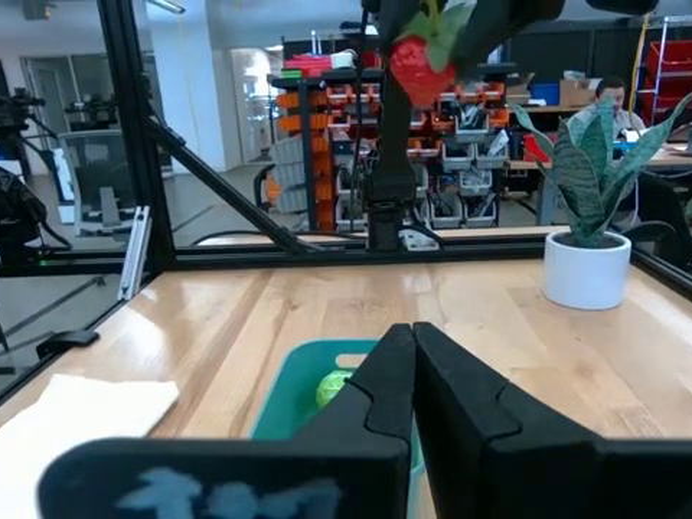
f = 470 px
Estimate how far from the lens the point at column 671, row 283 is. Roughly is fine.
Roughly 58 centimeters
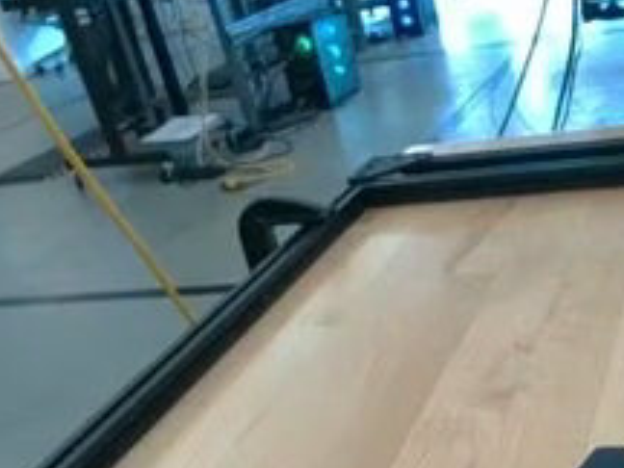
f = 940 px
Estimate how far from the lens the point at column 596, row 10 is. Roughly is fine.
Roughly 126 centimeters
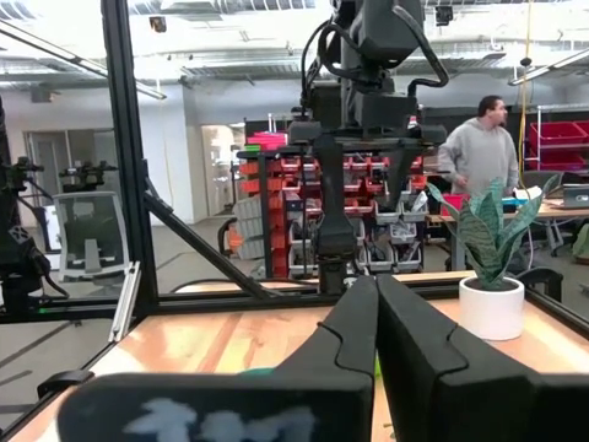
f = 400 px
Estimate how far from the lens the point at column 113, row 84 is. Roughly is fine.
Roughly 72 centimeters
